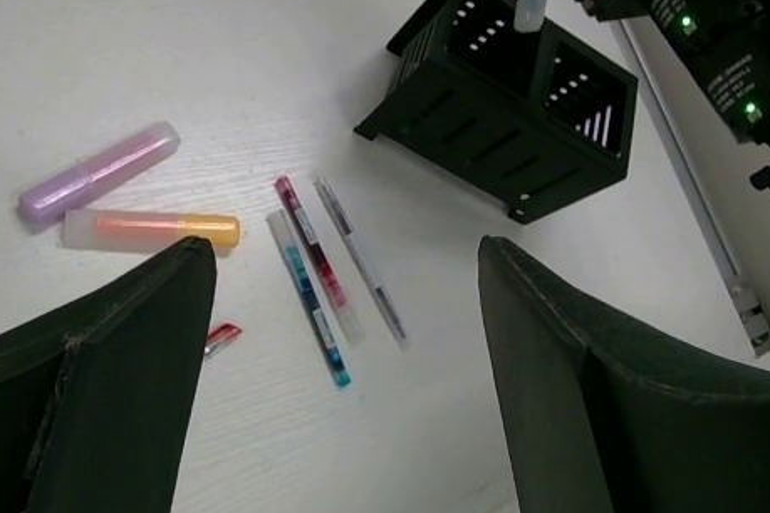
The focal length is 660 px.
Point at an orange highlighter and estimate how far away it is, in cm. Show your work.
Location: (103, 230)
Edges: (64, 229), (238, 236)
Size in pixels = √((238 − 64)² + (236 − 229)²) = 174 px
True size ≈ 11.6 cm
Depth = focal length × true size ÷ size in pixels = 660 × 11.6 ÷ 174 = 44.0 cm
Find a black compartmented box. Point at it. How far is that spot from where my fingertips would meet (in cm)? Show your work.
Where the fingertips would meet: pixel (344, 248), depth ≈ 14.9 cm
Black compartmented box: pixel (520, 113), depth ≈ 48.2 cm
Forward = object depth − fingertip depth = 48.2 − 14.9 = 33.3 cm
Right of the fingertips ≈ 11.6 cm
Down from the fingertips ≈ -6.3 cm
Straight-line distance = √(forward² + right² + down²) = √(33.3² + 11.6² + (-6.3)²) = 35.8 cm
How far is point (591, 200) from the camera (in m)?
0.667
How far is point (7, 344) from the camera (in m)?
0.085
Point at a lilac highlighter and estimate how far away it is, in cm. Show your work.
Location: (99, 175)
Edges: (22, 215), (176, 134)
Size in pixels = √((176 − 22)² + (215 − 134)²) = 174 px
True size ≈ 11.7 cm
Depth = focal length × true size ÷ size in pixels = 660 × 11.7 ÷ 174 = 44.4 cm
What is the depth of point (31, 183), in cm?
44.2
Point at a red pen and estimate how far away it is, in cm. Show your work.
Location: (341, 305)
Edges: (280, 176), (357, 341)
Size in pixels = √((357 − 280)² + (341 − 176)²) = 182 px
True size ≈ 14.0 cm
Depth = focal length × true size ÷ size in pixels = 660 × 14.0 ÷ 182 = 50.8 cm
